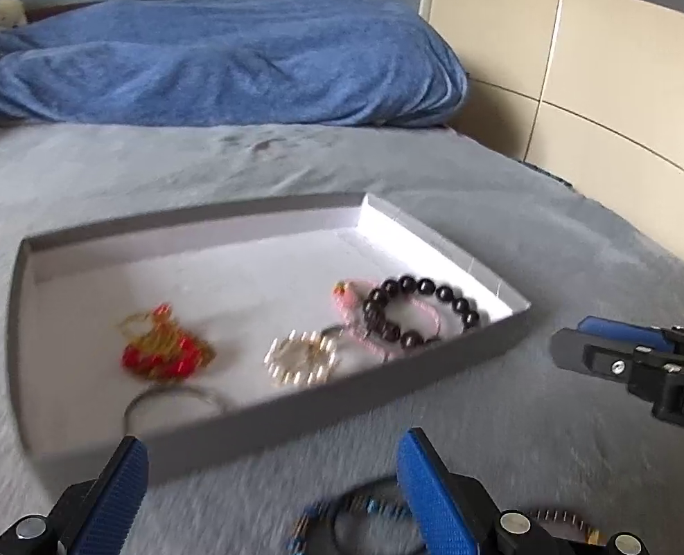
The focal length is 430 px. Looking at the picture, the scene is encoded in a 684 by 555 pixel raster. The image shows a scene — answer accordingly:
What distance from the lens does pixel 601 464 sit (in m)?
0.199

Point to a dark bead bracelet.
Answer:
(419, 311)

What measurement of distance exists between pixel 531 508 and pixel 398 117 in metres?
1.005

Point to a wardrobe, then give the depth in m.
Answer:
[585, 46], 1.168 m

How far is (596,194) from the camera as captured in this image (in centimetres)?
127.8

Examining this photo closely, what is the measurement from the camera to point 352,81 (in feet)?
3.105

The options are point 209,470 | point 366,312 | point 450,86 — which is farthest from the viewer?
point 450,86

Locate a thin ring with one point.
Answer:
(175, 401)

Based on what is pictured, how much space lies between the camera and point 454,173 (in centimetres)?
72.0

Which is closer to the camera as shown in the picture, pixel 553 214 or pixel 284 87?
pixel 553 214

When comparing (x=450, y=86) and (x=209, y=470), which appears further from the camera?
(x=450, y=86)

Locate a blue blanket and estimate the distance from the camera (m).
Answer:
(204, 61), 0.833 m

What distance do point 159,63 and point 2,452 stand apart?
901 mm

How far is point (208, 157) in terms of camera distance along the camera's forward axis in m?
0.536

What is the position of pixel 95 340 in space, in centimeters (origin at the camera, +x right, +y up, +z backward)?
(-13.7, -3.3, -20.9)

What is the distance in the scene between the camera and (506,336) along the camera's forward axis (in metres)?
0.258

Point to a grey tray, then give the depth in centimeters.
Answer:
(274, 421), 16.3 centimeters

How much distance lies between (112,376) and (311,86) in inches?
35.59

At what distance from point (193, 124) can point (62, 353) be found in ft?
2.512

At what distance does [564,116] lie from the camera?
1.333m

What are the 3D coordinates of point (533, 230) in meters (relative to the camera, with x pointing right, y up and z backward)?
(0.258, 0.068, -0.531)

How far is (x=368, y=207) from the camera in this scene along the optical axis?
0.386 metres
